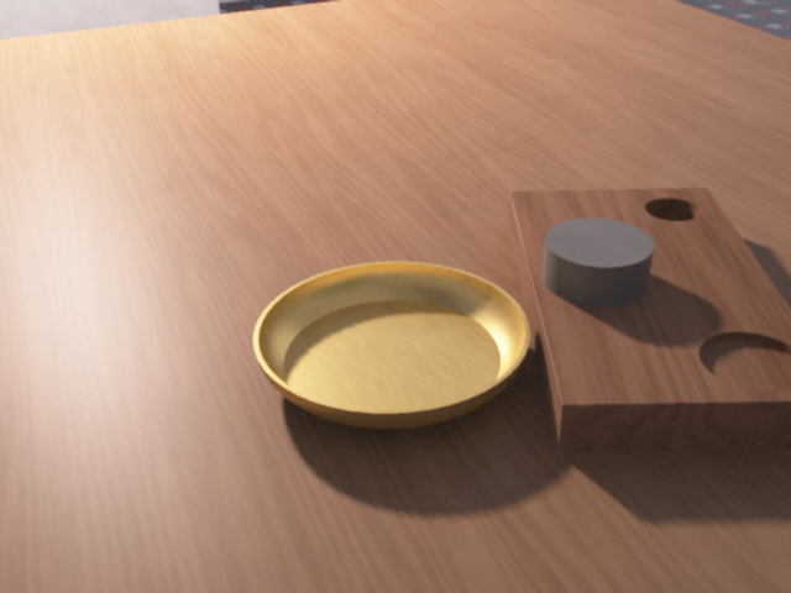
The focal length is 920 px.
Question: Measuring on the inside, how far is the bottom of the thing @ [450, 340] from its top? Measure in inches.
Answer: 0.6

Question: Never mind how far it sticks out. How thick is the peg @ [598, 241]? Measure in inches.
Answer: 1.8

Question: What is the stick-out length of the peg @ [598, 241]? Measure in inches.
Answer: 0.8

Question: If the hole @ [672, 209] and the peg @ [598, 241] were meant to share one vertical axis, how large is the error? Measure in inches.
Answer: 3.5

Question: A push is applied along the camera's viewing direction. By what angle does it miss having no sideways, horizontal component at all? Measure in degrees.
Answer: 59

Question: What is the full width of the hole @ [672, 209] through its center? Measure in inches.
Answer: 1.1

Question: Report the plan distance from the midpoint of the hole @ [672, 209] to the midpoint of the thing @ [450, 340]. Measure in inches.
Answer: 7.0

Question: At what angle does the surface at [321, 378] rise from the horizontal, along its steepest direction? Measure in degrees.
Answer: 0

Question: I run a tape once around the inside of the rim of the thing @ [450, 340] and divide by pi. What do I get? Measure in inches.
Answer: 4.4

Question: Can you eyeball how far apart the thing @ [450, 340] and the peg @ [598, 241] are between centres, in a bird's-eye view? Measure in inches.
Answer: 3.8

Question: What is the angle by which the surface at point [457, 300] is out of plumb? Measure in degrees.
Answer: 46

